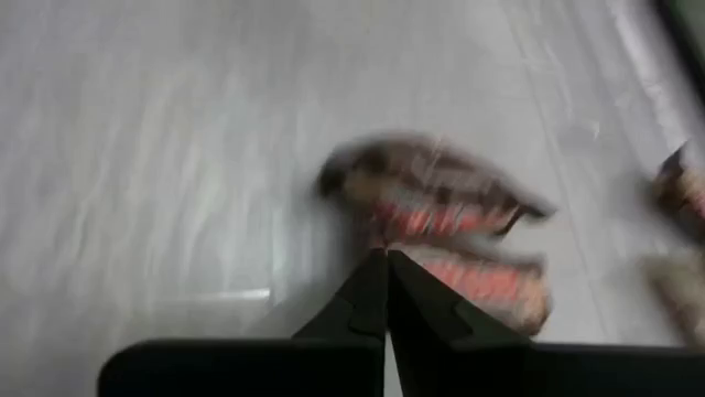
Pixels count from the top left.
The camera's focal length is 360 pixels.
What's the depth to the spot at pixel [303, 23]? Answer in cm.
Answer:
About 17.4 cm from the camera.
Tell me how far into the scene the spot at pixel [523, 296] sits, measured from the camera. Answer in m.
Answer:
Roughly 0.143 m from the viewpoint.
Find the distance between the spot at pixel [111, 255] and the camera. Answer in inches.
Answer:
Around 4.3 in.
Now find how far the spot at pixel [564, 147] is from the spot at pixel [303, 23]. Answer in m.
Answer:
That's roughly 0.173 m.
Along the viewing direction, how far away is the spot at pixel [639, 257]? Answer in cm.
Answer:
The camera is 21.4 cm from the spot at pixel [639, 257].
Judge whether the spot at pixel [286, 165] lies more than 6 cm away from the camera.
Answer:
Yes.
